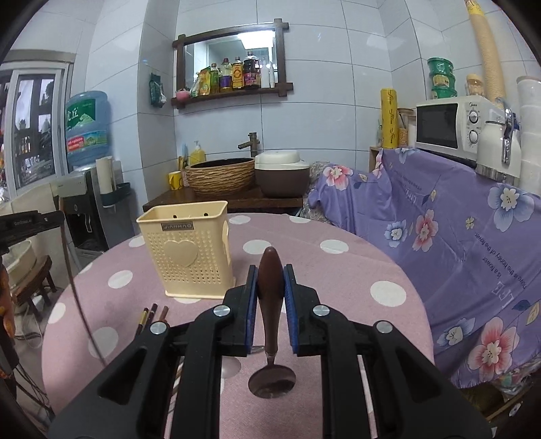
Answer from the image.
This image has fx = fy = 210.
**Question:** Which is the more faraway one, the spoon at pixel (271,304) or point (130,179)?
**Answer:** Point (130,179)

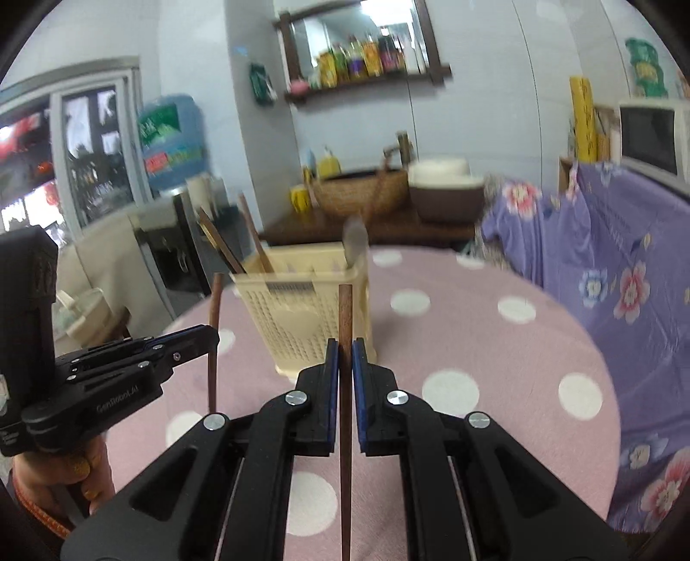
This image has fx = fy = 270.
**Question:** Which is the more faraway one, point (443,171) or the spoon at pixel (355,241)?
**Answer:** Point (443,171)

